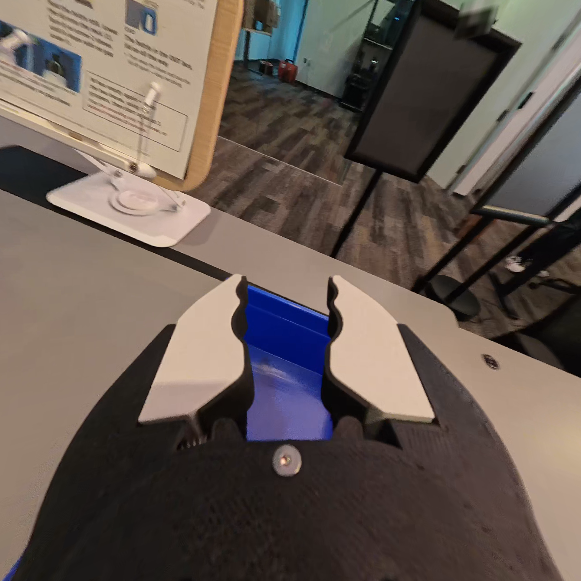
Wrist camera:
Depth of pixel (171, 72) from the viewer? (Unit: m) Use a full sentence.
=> Pixel (171, 72) is at a depth of 0.265 m.
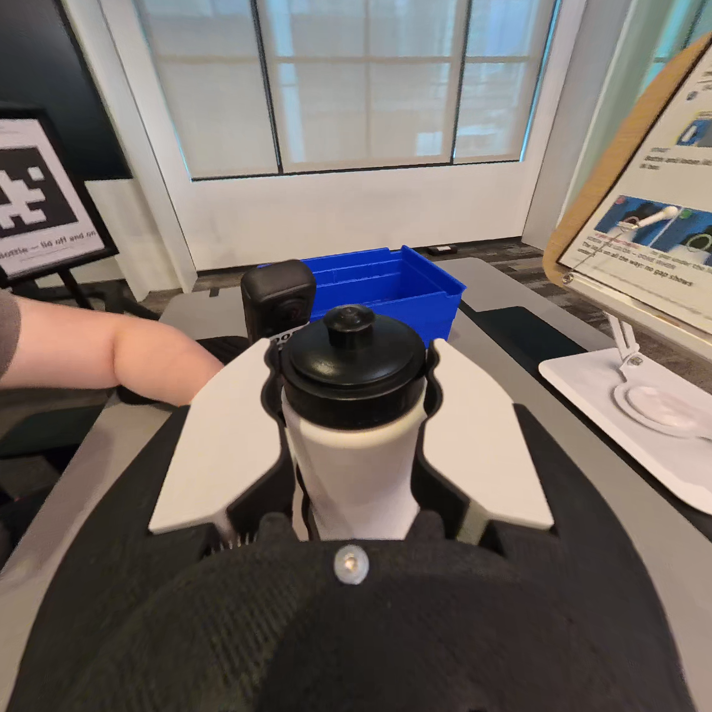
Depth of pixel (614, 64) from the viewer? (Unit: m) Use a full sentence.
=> Pixel (614, 64) is at a depth of 2.194 m.
